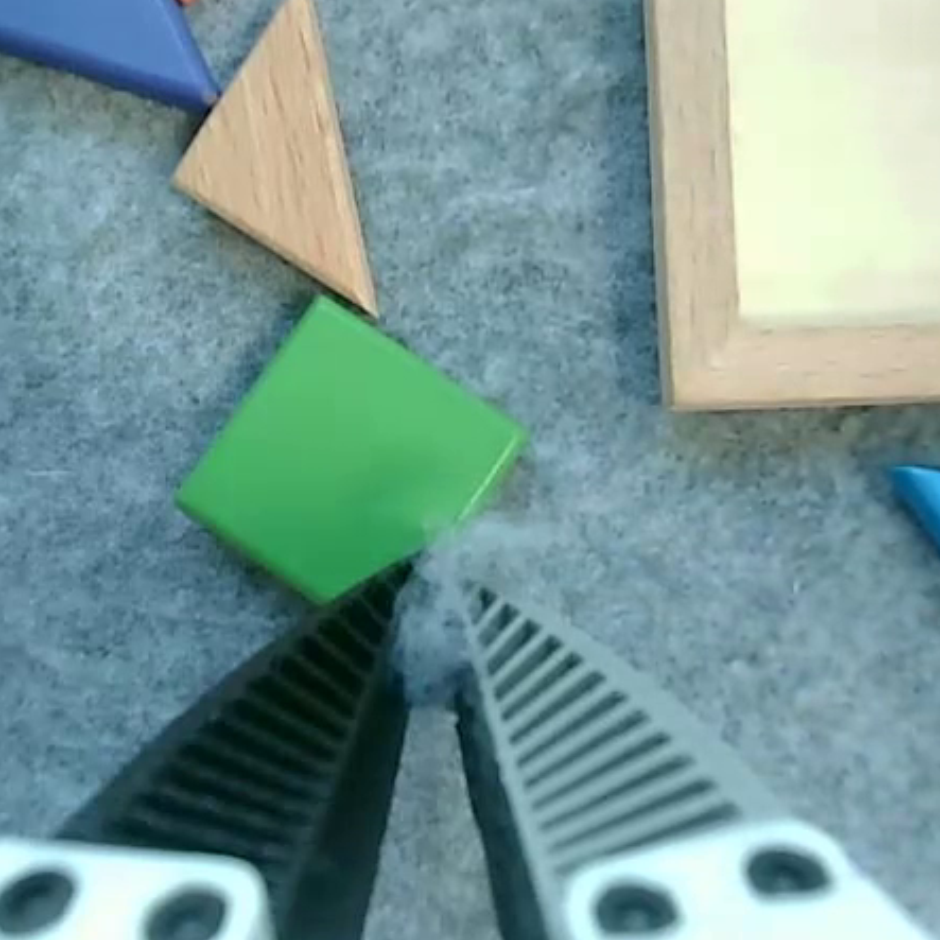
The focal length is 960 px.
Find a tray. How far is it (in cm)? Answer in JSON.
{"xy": [694, 166], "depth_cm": 13.0}
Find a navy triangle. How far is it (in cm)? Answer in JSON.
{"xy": [66, 3], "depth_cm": 13.7}
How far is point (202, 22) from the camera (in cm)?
14.6
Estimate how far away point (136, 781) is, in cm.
8.5
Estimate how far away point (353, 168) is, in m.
0.143
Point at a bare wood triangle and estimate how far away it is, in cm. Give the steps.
Pixel: (287, 151)
Endpoints: (174, 181), (342, 146)
Span in pixels = sqrt((342 - 174)^2 + (181 - 146)^2) = 172 px
Real span: about 2.4 cm
Depth = focal length * real span / span in pixels = 960 * 2.4 / 172 = 13.4 cm
